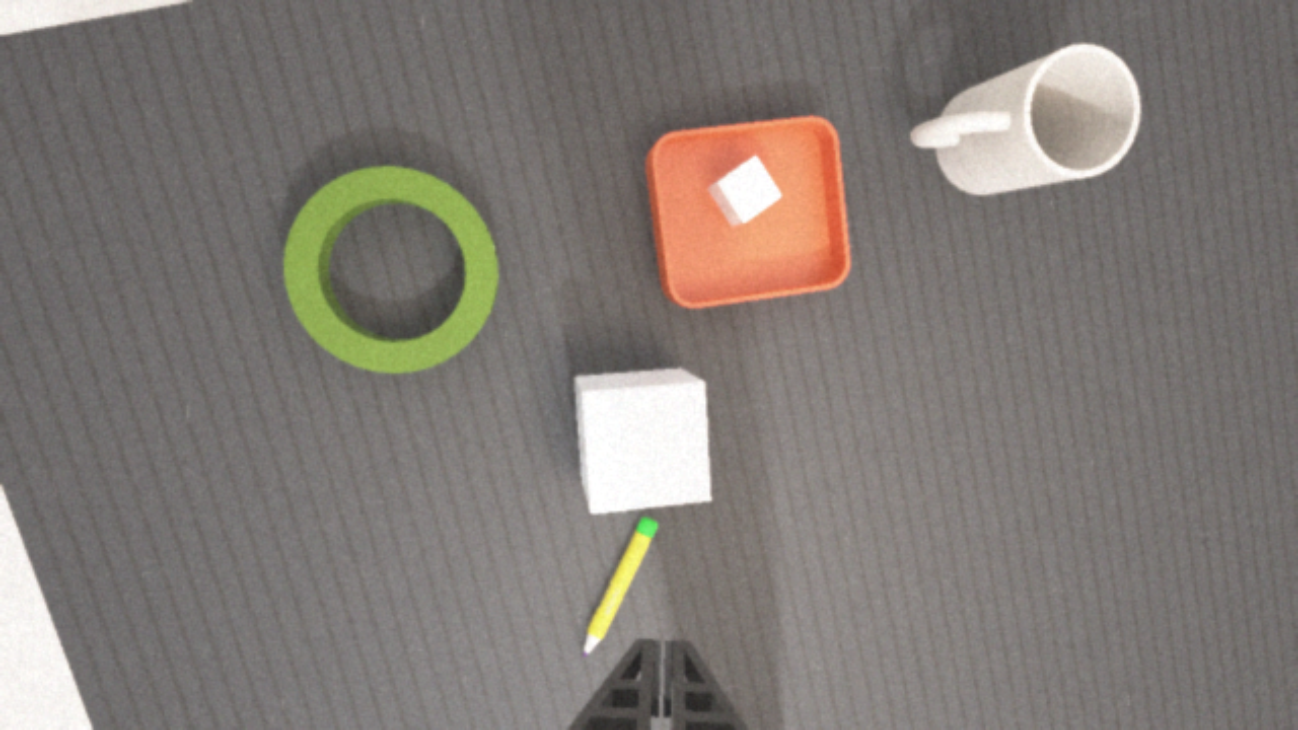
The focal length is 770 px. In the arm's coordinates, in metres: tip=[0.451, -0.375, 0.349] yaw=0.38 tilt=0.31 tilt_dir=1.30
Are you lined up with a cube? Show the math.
Cube: at (641, 439)
Spot straight below the gripper: (571, 407)
Offset right in the picture ≈ 0.033 m
Offset up in the picture ≈ -0.006 m
Picture right, in the arm's axes = (cos(yaw), sin(yaw)) = (cos(0.38), sin(0.38)) = (0.929, 0.371)
Picture up, in the arm's axes = (-sin(yaw), cos(yaw)) = (-0.371, 0.929)
Move = offset right * picture right + offset up * picture up = 0.033 * (0.929, 0.371) + (-0.006) * (-0.371, 0.929) = (0.033, 0.007) m
Target = tip + move = (0.451, -0.375) + (0.033, 0.007) = (0.484, -0.368) m
Length of the move = sqrt(0.033^2 + 0.007^2) = 0.034 m
Lined up (within 0.02 m)? 0.034 >= 0.02, so no
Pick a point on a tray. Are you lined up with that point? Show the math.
Tray: at (769, 240)
Spot straight below the gripper: (571, 407)
Offset right in the picture ≈ 0.117 m
Offset up in the picture ≈ 0.103 m
Picture right, in the arm's axes = (cos(yaw), sin(yaw)) = (cos(0.38), sin(0.38)) = (0.929, 0.371)
Picture up, in the arm's axes = (-sin(yaw), cos(yaw)) = (-0.371, 0.929)
Move = offset right * picture right + offset up * picture up = 0.117 * (0.929, 0.371) + 0.103 * (-0.371, 0.929) = (0.070, 0.139) m
Target = tip + move = (0.451, -0.375) + (0.070, 0.139) = (0.521, -0.236) m
Length of the move = sqrt(0.070^2 + 0.139^2) = 0.156 m
Lined up (within 0.02 m)? 0.156 >= 0.02, so no
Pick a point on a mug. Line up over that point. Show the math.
Mug: at (1063, 122)
Spot straight below the gripper: (571, 407)
Offset right in the picture ≈ 0.284 m
Offset up in the picture ≈ 0.176 m
Picture right, in the arm's axes = (cos(yaw), sin(yaw)) = (cos(0.38), sin(0.38)) = (0.929, 0.371)
Picture up, in the arm's axes = (-sin(yaw), cos(yaw)) = (-0.371, 0.929)
Move = offset right * picture right + offset up * picture up = 0.284 * (0.929, 0.371) + 0.176 * (-0.371, 0.929) = (0.199, 0.269) m
Target = tip + move = (0.451, -0.375) + (0.199, 0.269) = (0.650, -0.106) m
Length of the move = sqrt(0.199^2 + 0.269^2) = 0.335 m
Lined up already (within 0.02 m)? 0.335 >= 0.02, so no
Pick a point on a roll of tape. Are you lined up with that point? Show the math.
Roll of tape: at (317, 280)
Spot straight below the gripper: (571, 407)
Offset right in the picture ≈ -0.136 m
Offset up in the picture ≈ 0.070 m
Picture right, in the arm's axes = (cos(yaw), sin(yaw)) = (cos(0.38), sin(0.38)) = (0.929, 0.371)
Picture up, in the arm's axes = (-sin(yaw), cos(yaw)) = (-0.371, 0.929)
Move = offset right * picture right + offset up * picture up = -0.136 * (0.929, 0.371) + 0.070 * (-0.371, 0.929) = (-0.152, 0.015) m
Target = tip + move = (0.451, -0.375) + (-0.152, 0.015) = (0.299, -0.360) m
Length of the move = sqrt((-0.152)^2 + 0.015^2) = 0.153 m
Lined up (within 0.02 m)? 0.153 >= 0.02, so no
